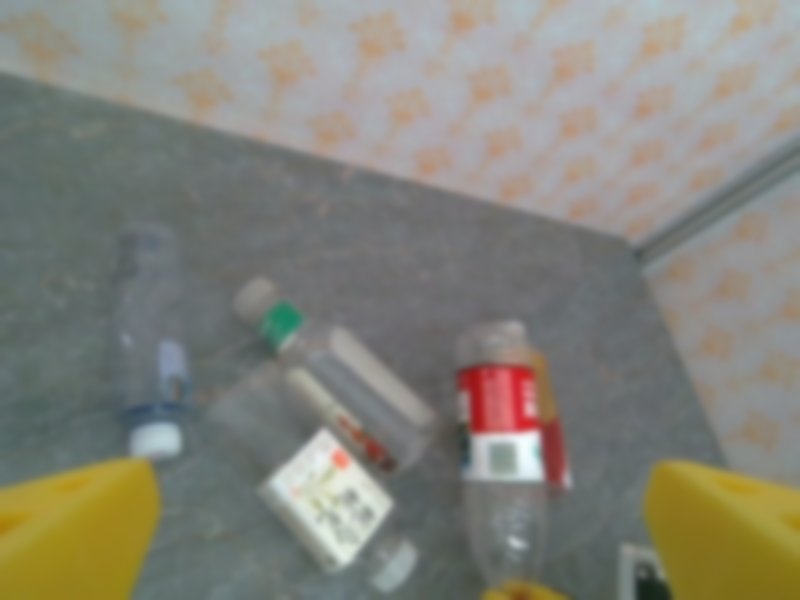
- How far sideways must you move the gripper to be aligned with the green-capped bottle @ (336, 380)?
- Left: 0.051m
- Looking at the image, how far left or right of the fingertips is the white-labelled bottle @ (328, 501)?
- Left: 0.052m
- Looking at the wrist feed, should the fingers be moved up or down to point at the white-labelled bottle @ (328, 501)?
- Down
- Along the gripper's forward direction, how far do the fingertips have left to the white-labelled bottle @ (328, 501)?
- 0.186m
